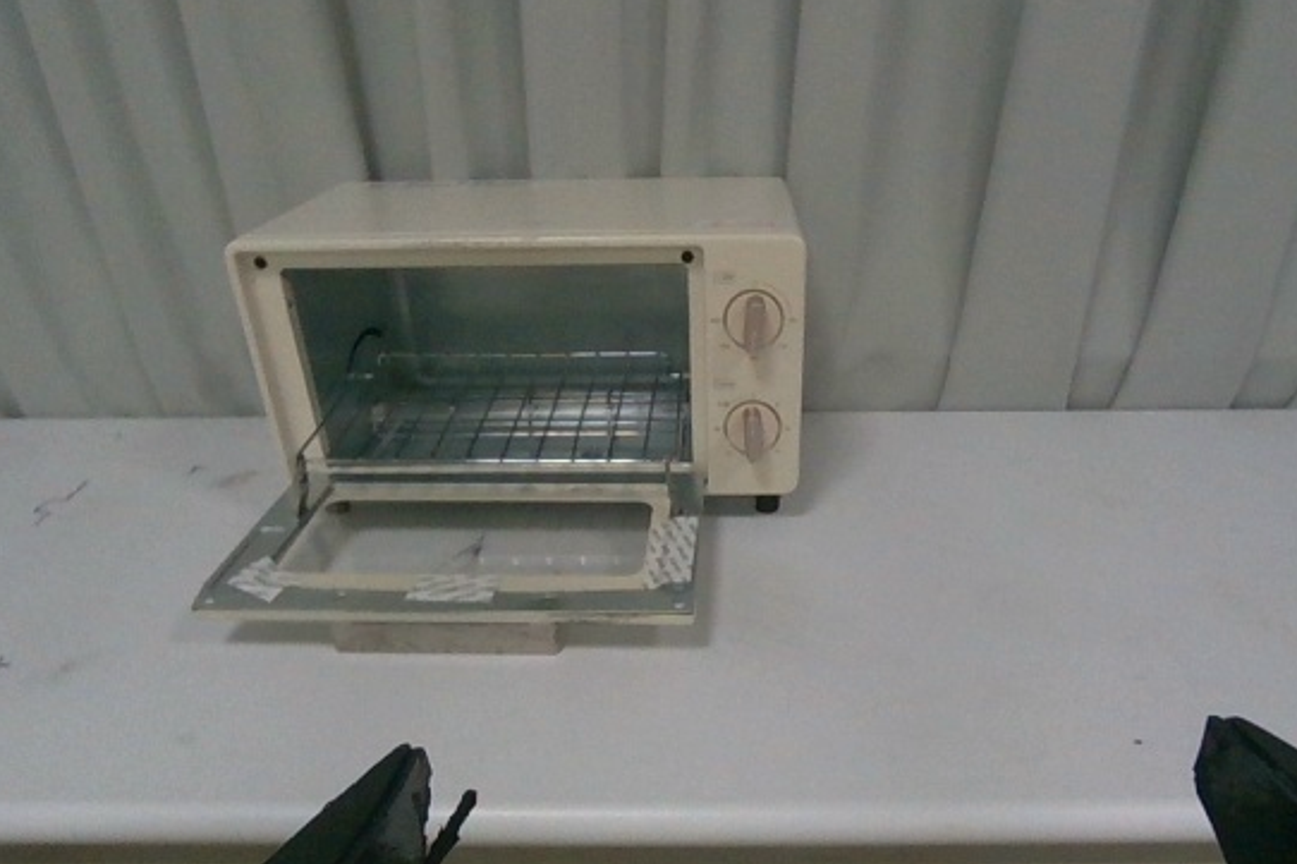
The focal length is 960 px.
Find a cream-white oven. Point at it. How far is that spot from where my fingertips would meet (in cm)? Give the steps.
Where the fingertips would meet: at (775, 752), depth ≈ 10.0 cm
Cream-white oven: at (515, 376), depth ≈ 77.7 cm
Ahead = object depth - fingertip depth = 77.7 - 10.0 = 67.7 cm
Right of the fingertips ≈ -15.9 cm
Down from the fingertips ≈ -15.4 cm
Distance = √(ahead² + right² + down²) = √(67.7² + (-15.9)² + (-15.4)²) = 71.2 cm
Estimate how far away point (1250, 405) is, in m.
0.805
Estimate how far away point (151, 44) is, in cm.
67.8
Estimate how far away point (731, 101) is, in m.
0.692
